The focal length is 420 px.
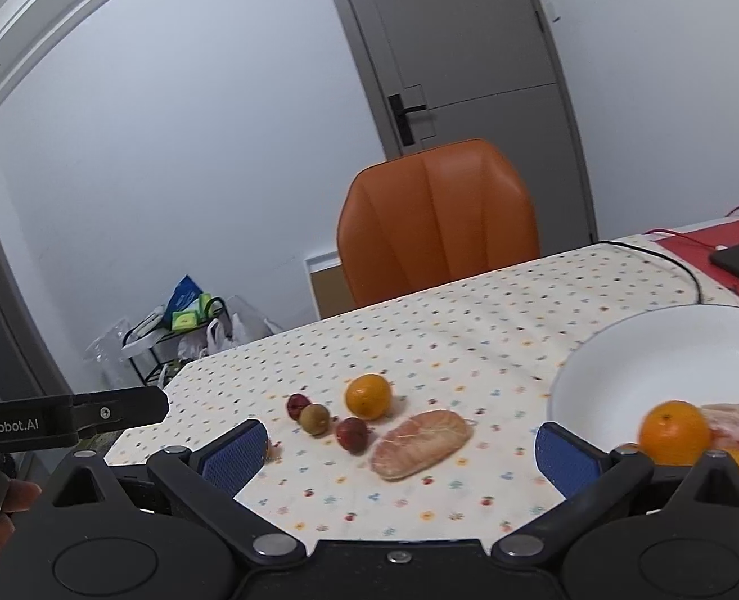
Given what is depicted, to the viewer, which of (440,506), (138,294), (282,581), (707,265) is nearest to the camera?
(282,581)

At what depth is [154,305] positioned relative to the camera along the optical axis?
2176 millimetres

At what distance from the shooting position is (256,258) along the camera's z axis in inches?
80.47

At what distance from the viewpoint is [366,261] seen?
102.4 centimetres

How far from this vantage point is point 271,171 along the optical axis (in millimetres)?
1885

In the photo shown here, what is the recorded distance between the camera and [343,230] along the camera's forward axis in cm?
102.3

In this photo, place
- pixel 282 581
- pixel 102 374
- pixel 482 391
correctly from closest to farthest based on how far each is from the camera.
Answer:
pixel 282 581, pixel 482 391, pixel 102 374

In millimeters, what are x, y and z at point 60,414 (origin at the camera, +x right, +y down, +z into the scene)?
(-142, 49, 148)

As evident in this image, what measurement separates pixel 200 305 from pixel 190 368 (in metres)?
1.520

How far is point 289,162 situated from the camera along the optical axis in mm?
1865

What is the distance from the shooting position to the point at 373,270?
1.031 meters

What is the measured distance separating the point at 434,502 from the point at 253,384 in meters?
0.306

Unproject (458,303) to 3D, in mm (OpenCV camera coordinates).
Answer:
(106, 4, 494)

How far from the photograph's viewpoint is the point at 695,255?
40.1 centimetres

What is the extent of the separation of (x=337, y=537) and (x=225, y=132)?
1968 millimetres

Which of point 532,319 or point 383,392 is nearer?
point 383,392

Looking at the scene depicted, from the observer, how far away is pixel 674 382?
23.5 centimetres

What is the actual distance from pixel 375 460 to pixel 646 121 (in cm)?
137.5

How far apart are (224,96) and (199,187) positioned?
467mm

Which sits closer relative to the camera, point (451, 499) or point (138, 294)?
point (451, 499)

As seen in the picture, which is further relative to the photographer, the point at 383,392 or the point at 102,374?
the point at 102,374

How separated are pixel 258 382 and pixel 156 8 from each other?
86.17 inches

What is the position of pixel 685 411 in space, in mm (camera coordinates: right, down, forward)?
(166, 57, 169)
